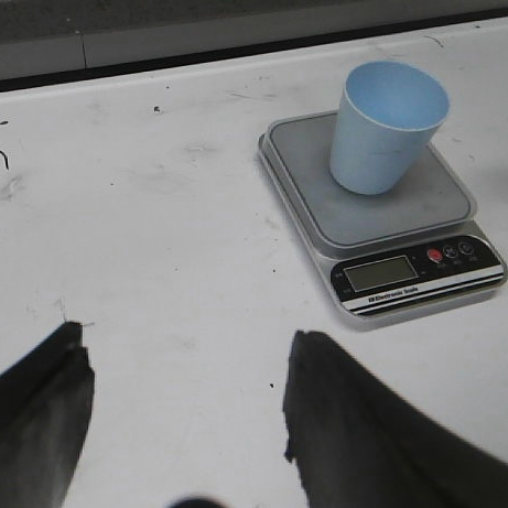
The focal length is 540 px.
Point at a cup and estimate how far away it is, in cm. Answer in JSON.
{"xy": [393, 105], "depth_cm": 42.7}
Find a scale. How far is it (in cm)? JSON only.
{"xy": [399, 254], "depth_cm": 42.7}
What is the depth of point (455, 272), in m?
0.421
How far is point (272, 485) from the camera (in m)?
0.343
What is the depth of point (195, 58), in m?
0.597
